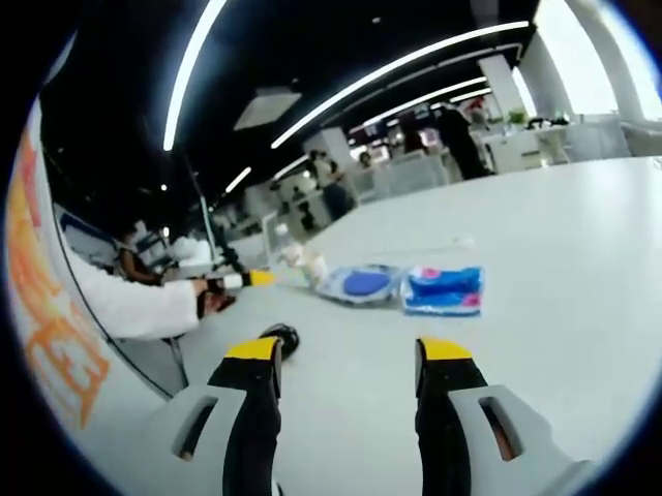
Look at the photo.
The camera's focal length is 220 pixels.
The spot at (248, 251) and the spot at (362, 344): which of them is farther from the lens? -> spot at (248, 251)
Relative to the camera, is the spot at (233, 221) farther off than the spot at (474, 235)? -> Yes.
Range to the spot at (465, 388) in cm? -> 5.6
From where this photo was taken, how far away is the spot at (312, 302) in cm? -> 48.6
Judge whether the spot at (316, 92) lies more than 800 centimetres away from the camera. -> No.
